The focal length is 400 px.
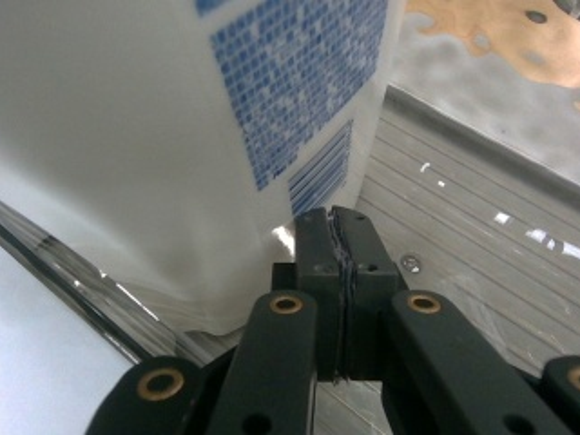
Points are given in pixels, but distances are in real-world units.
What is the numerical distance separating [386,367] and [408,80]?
147mm

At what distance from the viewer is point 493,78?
0.154m

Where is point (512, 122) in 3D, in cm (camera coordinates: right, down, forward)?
(9.4, -4.0, 16.4)

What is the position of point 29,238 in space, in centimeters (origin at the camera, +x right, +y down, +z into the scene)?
(-11.1, 0.9, 16.8)

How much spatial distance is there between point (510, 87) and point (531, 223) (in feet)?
0.183

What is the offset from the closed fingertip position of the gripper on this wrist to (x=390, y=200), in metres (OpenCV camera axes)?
(0.033, -0.014, 0.055)

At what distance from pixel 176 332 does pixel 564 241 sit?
156 mm

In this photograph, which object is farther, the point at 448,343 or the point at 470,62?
the point at 470,62

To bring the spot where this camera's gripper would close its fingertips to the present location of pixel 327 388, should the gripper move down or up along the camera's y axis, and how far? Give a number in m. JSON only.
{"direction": "down", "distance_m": 0.054}

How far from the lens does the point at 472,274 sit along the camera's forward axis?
6.05 inches

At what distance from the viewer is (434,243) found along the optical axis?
0.159 meters

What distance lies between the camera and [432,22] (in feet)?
0.501

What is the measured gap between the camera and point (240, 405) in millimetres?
50

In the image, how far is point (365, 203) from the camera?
16.7 cm

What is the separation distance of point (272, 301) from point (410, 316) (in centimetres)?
2.4

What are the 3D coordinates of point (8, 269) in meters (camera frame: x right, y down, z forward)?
(-0.117, 0.021, 0.163)

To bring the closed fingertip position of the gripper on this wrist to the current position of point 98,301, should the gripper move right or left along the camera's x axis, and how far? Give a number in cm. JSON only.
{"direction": "left", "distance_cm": 8.6}

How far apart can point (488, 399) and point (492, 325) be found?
0.360 feet

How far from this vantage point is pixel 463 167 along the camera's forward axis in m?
0.172

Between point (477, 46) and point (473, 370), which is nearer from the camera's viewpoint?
point (473, 370)

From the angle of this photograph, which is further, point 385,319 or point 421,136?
point 421,136

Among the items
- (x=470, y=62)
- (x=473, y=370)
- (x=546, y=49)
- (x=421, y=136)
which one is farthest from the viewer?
(x=421, y=136)

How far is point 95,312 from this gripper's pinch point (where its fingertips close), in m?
0.101

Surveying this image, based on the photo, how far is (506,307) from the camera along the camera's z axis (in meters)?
0.148

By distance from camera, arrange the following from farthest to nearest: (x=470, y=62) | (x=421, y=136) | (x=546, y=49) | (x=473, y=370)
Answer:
(x=421, y=136) → (x=470, y=62) → (x=546, y=49) → (x=473, y=370)

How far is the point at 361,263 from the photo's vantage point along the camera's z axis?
0.082m
